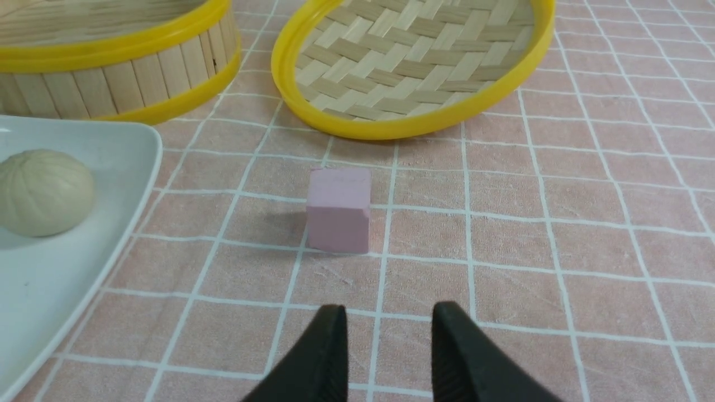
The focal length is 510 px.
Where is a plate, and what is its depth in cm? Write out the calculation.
Location: (391, 67)
Endpoints: (271, 70), (533, 70)
Size in pixels = 533 − 271 = 262 px
Actual size ≈ 20.2 cm
Distance from the camera = focal length × actual size ÷ size in pixels = 510 × 20.2 ÷ 262 = 39.3 cm
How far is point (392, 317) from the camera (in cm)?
25.8
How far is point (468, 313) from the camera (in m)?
0.26
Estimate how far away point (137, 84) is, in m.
0.36
